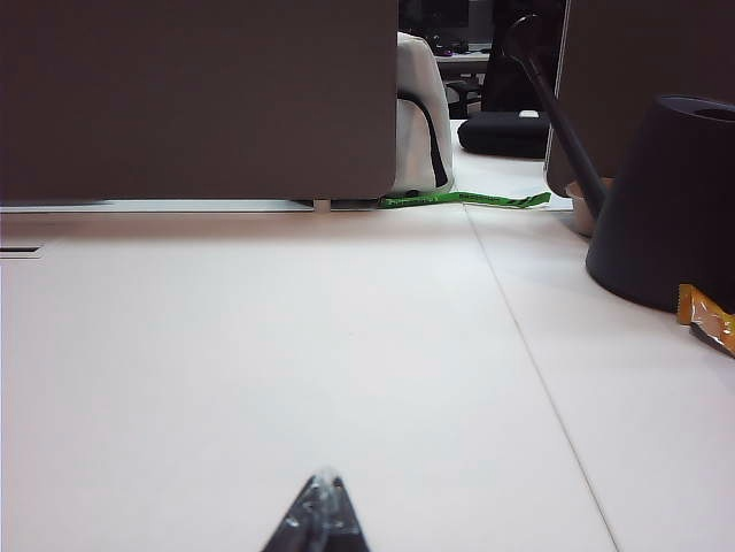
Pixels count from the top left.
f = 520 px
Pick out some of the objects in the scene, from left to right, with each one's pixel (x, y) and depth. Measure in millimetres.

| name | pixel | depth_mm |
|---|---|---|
| dark desk divider panel | [108, 99] | 644 |
| white backpack | [424, 154] | 757 |
| green lanyard | [457, 196] | 766 |
| black pouch | [500, 133] | 1022 |
| dark desk divider panel | [618, 55] | 636 |
| orange snack wrapper | [697, 311] | 446 |

